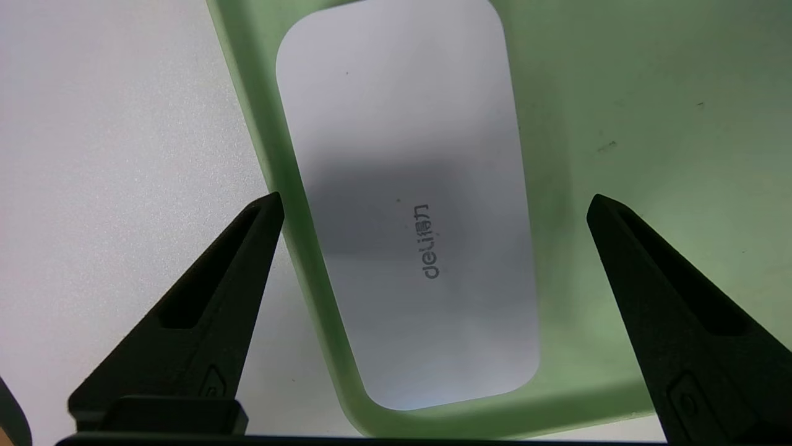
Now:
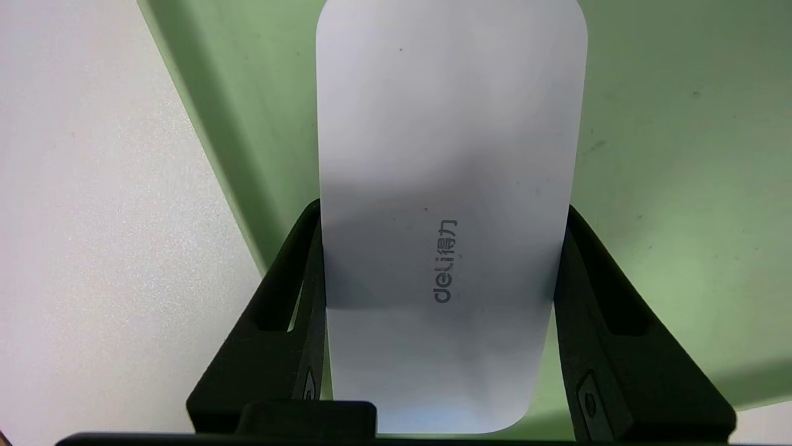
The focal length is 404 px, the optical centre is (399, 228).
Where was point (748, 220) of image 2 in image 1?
[743, 227]
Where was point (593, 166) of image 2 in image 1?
[604, 164]
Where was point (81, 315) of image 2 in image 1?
[101, 272]
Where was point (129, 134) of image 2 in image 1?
[166, 97]
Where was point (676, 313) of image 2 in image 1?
hidden
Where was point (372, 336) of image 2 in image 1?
[390, 307]
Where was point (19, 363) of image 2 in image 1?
[34, 316]
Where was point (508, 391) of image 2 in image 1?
[512, 369]
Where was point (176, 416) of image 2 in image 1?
hidden
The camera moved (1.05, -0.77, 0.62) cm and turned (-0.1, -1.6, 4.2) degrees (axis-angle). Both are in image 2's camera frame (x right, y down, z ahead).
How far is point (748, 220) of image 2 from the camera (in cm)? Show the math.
In image 1: (743, 227)
Lens distortion: small
Corrected for the turn = (743, 227) rotated by (0.1, 1.6, -4.2) degrees = (762, 200)
Disparity in y = 200 − 220 = -20 px
Pixels from centre = 200 − 228 = -28 px
Depth = (focal length × move down − pixels from centre × move ahead) ÷ disparity = (404 × (-0.77) − (-28) × 0.62) ÷ (-20) = (-311.08 − (-17.36)) ÷ (-20) = -293.72 ÷ (-20) = 14.7 cm
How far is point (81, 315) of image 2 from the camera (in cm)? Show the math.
In image 1: (101, 272)
Lens distortion: small
Corrected for the turn = (101, 272) rotated by (0.1, 1.6, -4.2) degrees = (122, 291)
Disparity in x = 122 − 81 = 41 px
Pixels from centre = 122 − 399 = -277 px
Depth = (focal length × move right − pixels from centre × move ahead) ÷ disparity = (404 × 1.05 − (-277) × 0.62) ÷ 41 = (424.2 − (-171.74)) ÷ 41 = 595.94 ÷ 41 = 14.5 cm
